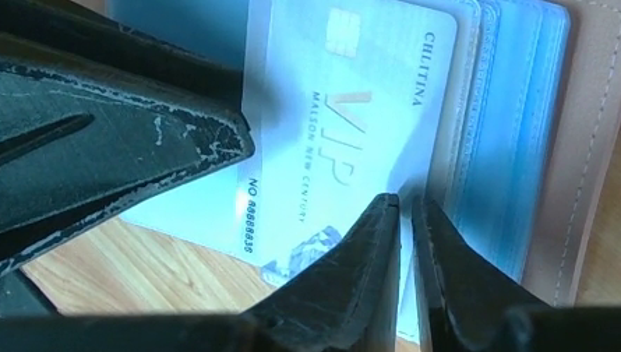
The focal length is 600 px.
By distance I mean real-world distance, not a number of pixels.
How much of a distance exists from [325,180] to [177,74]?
0.047 m

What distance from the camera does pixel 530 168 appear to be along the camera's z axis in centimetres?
13.0

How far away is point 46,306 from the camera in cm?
30.0

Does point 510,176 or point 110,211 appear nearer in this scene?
point 510,176

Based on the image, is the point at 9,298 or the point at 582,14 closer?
the point at 582,14

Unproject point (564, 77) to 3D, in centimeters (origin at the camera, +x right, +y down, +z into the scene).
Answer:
(5.5, -2.1, 12.2)

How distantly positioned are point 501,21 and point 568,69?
0.018 meters

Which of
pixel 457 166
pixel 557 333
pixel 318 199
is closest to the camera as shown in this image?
pixel 557 333

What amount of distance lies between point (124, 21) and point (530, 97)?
0.124 metres

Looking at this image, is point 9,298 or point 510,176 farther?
point 9,298

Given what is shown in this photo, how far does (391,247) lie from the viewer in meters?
0.122

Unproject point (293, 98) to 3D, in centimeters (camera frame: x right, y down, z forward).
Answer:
(-0.4, -2.0, 15.6)

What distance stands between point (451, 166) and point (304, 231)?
0.160 feet

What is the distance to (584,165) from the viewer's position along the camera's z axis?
12.5 centimetres

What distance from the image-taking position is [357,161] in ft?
0.500

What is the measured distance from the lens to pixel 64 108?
0.142 metres

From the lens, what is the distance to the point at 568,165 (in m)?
0.127

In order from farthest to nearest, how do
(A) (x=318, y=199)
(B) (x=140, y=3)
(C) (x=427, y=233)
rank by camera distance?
1. (B) (x=140, y=3)
2. (A) (x=318, y=199)
3. (C) (x=427, y=233)

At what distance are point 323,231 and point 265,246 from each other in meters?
0.021

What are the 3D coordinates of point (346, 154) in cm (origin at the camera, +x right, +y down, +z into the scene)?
(1.0, -0.6, 15.4)

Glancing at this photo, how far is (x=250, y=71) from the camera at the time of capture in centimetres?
16.0

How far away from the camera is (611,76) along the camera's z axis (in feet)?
0.384

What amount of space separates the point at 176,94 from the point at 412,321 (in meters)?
0.085
